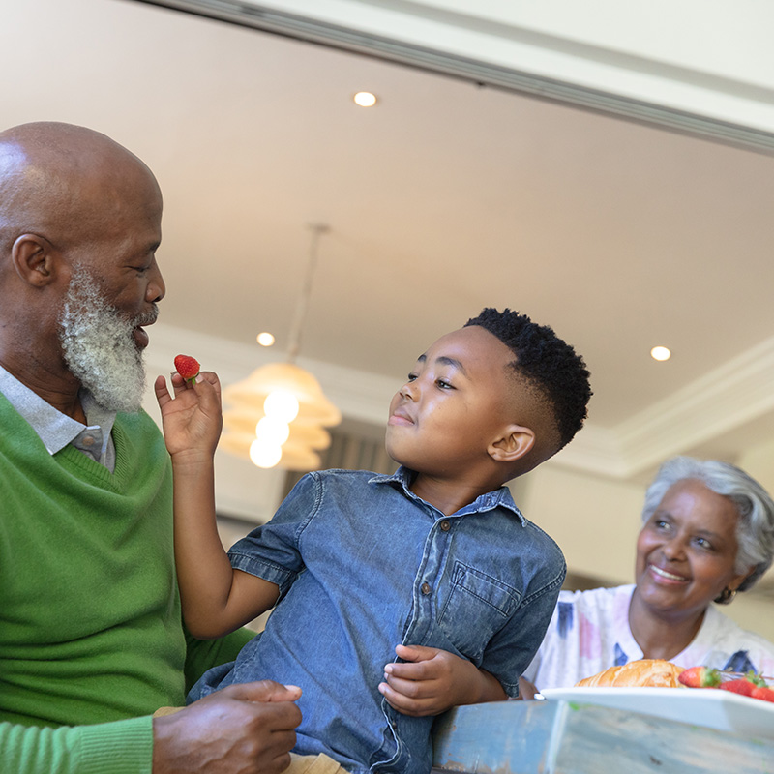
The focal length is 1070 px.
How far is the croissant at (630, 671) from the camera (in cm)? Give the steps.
Endpoints: (575, 684), (679, 686)
Real span ≈ 10.7 cm
Span in the image = √((679 - 575)² + (686 - 684)²) = 104 px
Depth = focal length × real span / span in the image = 1070 × 10.7 / 104 = 110.1 cm
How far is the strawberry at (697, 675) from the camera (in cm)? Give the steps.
Endpoints: (677, 678), (721, 678)
Real span ≈ 3.9 cm
Span in the image = 721 - 677 = 44 px
Depth = focal length × real span / span in the image = 1070 × 3.9 / 44 = 94.8 cm
